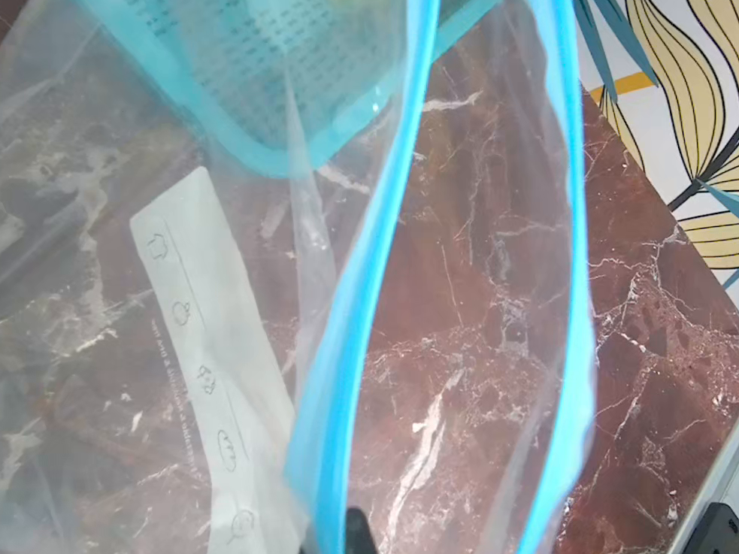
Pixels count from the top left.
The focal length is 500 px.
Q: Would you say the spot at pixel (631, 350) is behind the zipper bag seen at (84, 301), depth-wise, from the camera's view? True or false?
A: True
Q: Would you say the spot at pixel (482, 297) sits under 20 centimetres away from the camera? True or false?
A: False
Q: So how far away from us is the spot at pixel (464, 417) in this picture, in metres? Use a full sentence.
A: From the lens, the spot at pixel (464, 417) is about 0.372 metres away.
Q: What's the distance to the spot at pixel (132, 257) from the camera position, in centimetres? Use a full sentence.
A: The spot at pixel (132, 257) appears at a camera distance of 29.8 centimetres.
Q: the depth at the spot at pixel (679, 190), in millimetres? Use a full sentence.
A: Along the camera's viewing axis, the spot at pixel (679, 190) is 558 millimetres out.
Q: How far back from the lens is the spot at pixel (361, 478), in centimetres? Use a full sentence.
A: The camera sees the spot at pixel (361, 478) at a depth of 33.0 centimetres.
